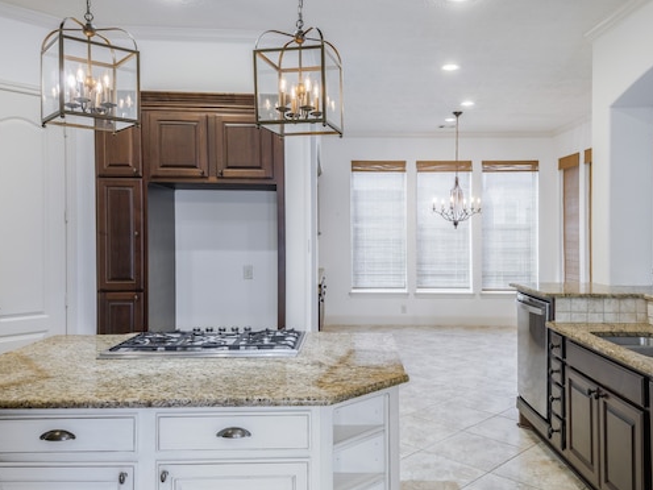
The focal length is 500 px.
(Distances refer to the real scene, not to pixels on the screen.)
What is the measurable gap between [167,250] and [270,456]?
7.80 feet

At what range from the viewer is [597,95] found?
377 centimetres

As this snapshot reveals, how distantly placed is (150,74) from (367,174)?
14.1 feet

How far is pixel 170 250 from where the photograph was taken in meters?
3.80

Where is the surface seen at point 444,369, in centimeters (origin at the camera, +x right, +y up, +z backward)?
(126, -133, -531)

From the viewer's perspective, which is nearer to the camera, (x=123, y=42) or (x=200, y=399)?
(x=200, y=399)

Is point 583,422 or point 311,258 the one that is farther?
point 311,258

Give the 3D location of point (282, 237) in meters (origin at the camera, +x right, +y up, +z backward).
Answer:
(-0.30, 0.05, -3.50)

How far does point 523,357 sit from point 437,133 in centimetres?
455

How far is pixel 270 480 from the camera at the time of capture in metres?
1.69

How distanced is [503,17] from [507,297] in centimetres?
495

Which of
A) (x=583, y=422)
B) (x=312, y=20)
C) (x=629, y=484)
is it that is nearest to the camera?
(x=629, y=484)

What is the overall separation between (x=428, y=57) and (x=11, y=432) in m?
3.90

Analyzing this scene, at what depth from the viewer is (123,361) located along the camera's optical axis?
214 cm

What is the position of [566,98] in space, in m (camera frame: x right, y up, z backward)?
(2.72, 1.66, -5.51)

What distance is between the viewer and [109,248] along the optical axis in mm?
3500

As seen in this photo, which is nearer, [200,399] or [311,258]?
[200,399]

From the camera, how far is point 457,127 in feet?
23.2

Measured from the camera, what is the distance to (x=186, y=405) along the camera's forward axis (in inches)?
65.9

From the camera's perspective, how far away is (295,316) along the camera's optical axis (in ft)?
12.7

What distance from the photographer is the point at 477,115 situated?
637 centimetres

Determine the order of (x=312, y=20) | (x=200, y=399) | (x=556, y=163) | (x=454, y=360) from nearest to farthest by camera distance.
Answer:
(x=200, y=399)
(x=312, y=20)
(x=454, y=360)
(x=556, y=163)

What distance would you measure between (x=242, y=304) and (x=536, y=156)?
18.2 ft
